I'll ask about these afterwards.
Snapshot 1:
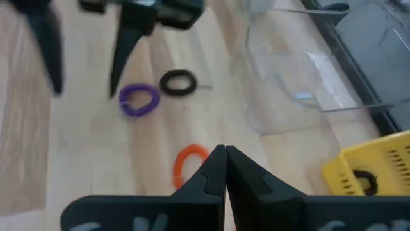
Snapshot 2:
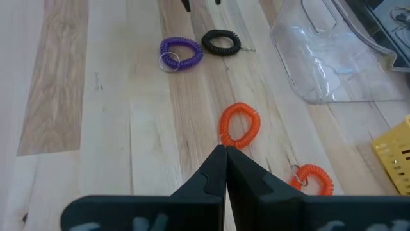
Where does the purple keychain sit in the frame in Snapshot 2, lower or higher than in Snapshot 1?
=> Higher.
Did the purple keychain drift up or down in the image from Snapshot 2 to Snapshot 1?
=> Down.
